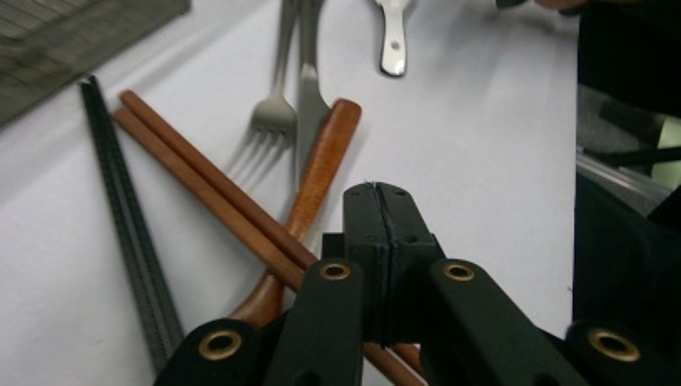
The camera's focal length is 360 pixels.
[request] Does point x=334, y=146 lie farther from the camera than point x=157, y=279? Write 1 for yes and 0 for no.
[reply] 1
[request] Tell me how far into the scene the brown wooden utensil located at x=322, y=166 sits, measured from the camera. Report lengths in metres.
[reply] About 0.168m from the camera.
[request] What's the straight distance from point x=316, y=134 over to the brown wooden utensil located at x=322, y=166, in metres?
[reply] 0.029m or so.
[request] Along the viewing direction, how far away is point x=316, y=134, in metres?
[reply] The depth is 0.190m.
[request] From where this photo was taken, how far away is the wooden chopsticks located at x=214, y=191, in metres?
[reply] The depth is 0.152m.
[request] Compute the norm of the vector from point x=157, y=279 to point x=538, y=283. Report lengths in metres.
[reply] About 0.167m.
